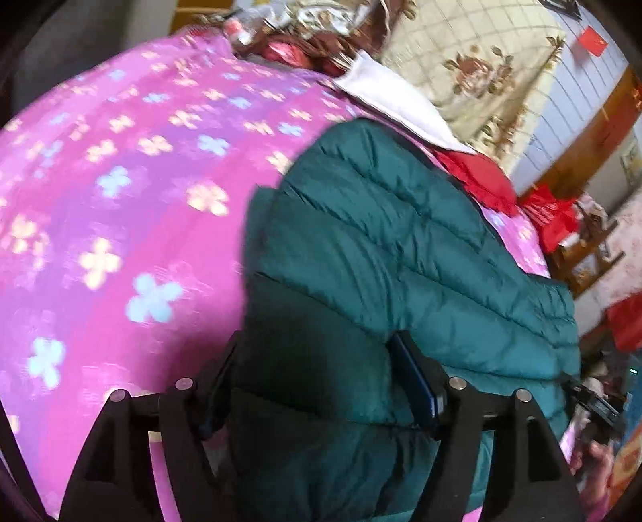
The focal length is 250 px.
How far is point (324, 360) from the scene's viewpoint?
7.8 cm

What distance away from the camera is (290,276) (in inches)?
3.65

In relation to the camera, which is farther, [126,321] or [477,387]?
[126,321]

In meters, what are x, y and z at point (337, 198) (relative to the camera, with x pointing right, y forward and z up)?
(0.008, 0.119, 0.031)

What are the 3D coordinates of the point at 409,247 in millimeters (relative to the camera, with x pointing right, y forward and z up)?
(46, 123, 7)

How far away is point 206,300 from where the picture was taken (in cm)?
15.5

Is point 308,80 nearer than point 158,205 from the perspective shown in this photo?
No

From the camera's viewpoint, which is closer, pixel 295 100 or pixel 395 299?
pixel 395 299

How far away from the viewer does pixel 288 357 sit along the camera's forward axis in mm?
76

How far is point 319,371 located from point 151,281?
13.8cm

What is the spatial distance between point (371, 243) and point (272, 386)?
76 millimetres

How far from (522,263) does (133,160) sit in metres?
0.777

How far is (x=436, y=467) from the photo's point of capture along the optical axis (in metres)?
0.040

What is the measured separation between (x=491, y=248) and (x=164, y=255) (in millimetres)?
248

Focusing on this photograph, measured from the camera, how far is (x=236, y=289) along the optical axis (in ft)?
0.555

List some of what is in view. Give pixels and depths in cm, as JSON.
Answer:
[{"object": "white cloth", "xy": [401, 108], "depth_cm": 53.3}, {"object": "pink flowered bedspread", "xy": [120, 201], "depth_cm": 16.1}, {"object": "green quilted jacket", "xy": [385, 249], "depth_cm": 11.9}]

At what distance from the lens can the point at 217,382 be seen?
7.3 cm

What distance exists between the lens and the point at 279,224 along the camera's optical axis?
0.340 ft
